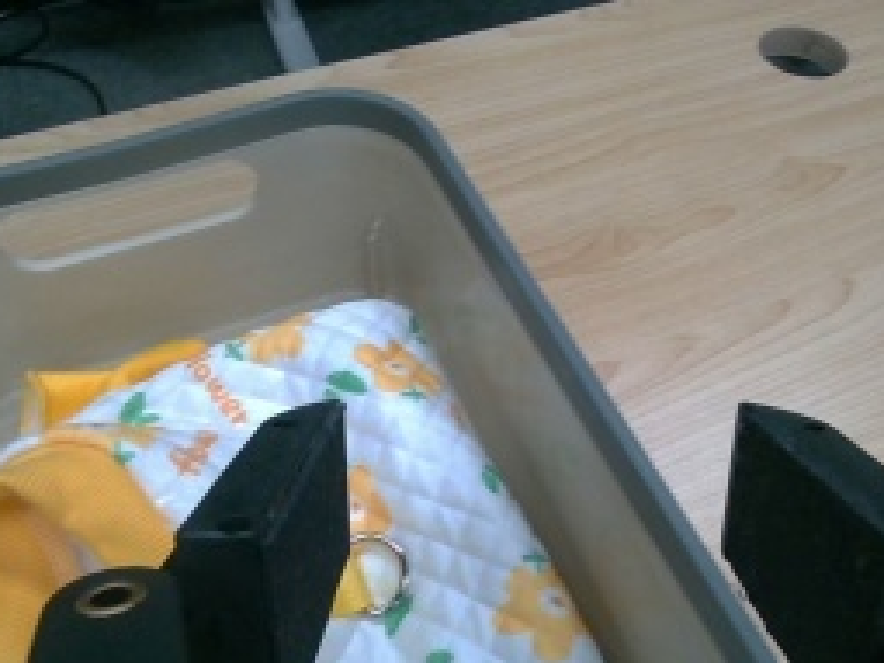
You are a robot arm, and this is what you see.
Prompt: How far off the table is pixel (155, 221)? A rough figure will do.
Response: About 5 centimeters

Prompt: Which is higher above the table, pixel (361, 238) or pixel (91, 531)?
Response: Pixel (91, 531)

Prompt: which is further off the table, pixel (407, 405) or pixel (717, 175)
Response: Pixel (407, 405)

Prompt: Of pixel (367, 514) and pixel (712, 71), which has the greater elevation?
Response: Pixel (367, 514)

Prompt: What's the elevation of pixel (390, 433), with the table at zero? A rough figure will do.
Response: About 4 centimeters

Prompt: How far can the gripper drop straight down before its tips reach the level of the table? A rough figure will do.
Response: About 14 centimeters

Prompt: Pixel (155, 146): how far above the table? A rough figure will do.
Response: About 9 centimeters

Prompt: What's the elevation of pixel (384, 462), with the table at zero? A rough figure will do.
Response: About 4 centimeters

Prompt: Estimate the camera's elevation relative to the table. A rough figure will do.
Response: About 24 centimeters

